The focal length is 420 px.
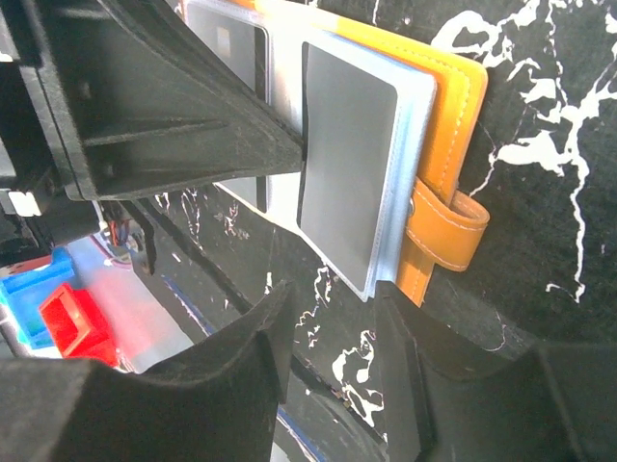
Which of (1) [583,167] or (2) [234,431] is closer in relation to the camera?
(2) [234,431]

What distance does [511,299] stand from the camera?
0.449 ft

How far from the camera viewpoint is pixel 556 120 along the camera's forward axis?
105 millimetres

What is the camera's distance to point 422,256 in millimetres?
151

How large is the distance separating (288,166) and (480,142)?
77mm

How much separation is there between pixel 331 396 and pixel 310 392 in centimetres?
2.3

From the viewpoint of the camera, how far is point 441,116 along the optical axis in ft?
0.396

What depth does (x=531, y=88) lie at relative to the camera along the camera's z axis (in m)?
0.107

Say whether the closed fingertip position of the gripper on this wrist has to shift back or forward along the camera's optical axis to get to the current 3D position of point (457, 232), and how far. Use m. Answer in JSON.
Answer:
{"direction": "back", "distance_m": 0.019}

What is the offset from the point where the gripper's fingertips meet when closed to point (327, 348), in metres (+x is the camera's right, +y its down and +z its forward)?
(0.002, 0.048, 0.094)

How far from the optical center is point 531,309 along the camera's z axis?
0.435 ft

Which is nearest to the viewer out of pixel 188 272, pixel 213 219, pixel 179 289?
pixel 213 219

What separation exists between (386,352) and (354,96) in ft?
0.263

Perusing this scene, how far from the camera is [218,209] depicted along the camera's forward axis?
0.273m

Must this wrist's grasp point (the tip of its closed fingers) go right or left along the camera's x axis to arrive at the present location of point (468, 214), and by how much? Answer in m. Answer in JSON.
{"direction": "right", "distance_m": 0.041}

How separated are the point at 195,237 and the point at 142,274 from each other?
0.597 ft

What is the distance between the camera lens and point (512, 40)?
106mm

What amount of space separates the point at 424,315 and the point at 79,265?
2.521 feet

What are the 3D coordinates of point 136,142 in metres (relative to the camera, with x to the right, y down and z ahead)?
(-0.063, -0.032, 0.159)

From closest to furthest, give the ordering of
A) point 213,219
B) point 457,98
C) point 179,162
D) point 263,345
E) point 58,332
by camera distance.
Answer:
1. point 263,345
2. point 457,98
3. point 179,162
4. point 213,219
5. point 58,332

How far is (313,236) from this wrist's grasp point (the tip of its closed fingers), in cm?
4.2

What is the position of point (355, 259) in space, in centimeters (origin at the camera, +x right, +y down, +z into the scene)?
(1.9, 1.1, 16.6)

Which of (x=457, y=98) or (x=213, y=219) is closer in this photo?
(x=457, y=98)

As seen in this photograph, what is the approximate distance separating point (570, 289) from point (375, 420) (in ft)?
0.497

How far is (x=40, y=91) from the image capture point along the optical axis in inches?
5.19

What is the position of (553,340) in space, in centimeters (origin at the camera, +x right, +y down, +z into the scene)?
(8.1, 3.6, 13.1)

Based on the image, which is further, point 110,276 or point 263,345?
point 110,276
